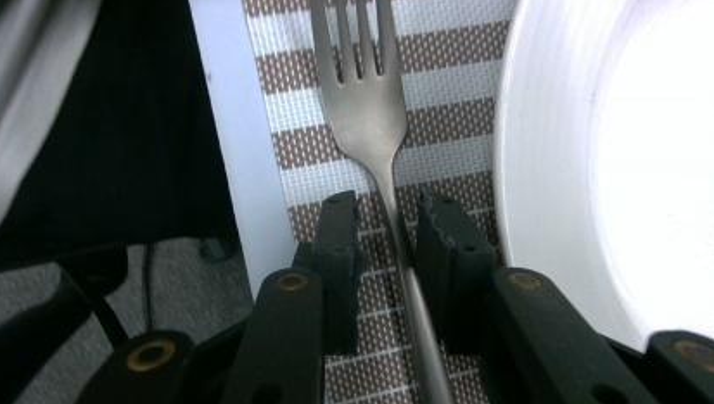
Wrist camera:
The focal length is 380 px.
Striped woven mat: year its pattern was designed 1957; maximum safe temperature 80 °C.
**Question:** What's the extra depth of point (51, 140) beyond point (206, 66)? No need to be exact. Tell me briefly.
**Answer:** About 78 millimeters.

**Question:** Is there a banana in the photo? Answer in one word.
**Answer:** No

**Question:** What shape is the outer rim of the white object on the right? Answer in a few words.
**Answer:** Curved, like a circle.

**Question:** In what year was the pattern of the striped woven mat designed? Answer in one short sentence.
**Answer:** The mat's pattern was designed in 1957.

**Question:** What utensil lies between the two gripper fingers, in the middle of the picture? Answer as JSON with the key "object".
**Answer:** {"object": "fork"}

